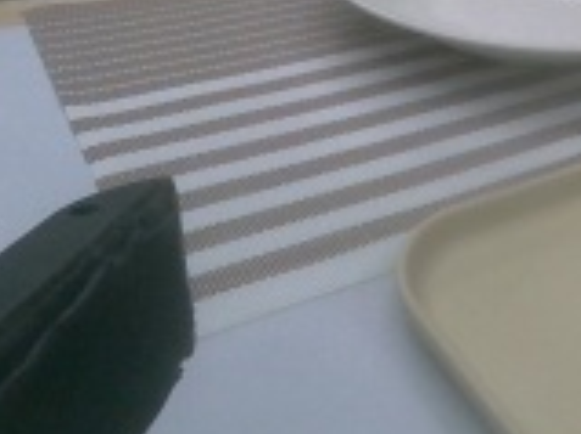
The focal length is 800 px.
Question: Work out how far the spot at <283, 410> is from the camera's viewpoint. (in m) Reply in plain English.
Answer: The spot at <283, 410> lies at roughly 0.214 m from the camera.

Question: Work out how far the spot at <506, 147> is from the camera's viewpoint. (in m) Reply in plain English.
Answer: The spot at <506, 147> lies at roughly 0.302 m from the camera.

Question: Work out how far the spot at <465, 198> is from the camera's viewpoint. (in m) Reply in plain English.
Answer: The spot at <465, 198> lies at roughly 0.279 m from the camera.

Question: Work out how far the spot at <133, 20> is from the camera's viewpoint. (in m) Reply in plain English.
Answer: The spot at <133, 20> lies at roughly 0.419 m from the camera.

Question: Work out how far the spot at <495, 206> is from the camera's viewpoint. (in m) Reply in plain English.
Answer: The spot at <495, 206> lies at roughly 0.256 m from the camera.

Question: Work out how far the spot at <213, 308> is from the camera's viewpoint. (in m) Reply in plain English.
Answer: The spot at <213, 308> lies at roughly 0.247 m from the camera.

